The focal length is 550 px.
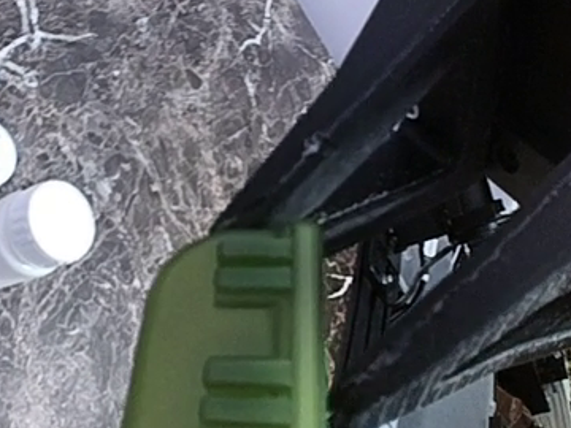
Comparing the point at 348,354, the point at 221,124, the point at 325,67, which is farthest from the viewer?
the point at 325,67

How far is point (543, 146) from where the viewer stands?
0.369ft

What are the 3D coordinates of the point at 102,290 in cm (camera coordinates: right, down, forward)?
(-8.8, 3.8, 25.3)

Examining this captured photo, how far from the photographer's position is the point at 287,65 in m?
0.522

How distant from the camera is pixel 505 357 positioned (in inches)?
3.55

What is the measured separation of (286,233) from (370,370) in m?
0.023

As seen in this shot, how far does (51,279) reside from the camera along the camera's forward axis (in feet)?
0.752

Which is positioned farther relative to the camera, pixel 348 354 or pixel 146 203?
pixel 348 354

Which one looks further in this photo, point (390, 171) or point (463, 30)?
point (390, 171)

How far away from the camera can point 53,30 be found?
0.875ft

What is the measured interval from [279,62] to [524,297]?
1.539 feet

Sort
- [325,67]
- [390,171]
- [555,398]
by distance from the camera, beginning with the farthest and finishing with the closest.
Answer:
[555,398] → [325,67] → [390,171]

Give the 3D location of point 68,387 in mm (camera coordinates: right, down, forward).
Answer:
(-94, 79, 220)

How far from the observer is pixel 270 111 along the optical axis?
46.4 cm

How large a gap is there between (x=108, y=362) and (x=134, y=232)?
0.073 meters

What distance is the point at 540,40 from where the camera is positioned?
0.096 m

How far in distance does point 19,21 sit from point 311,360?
0.845ft

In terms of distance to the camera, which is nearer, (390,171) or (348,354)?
(390,171)

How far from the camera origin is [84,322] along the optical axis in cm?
23.9

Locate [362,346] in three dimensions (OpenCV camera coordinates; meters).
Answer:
(0.072, 0.122, 0.493)

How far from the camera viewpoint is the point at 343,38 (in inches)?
27.58

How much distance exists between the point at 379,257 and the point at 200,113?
272mm

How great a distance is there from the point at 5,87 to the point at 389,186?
0.200 metres
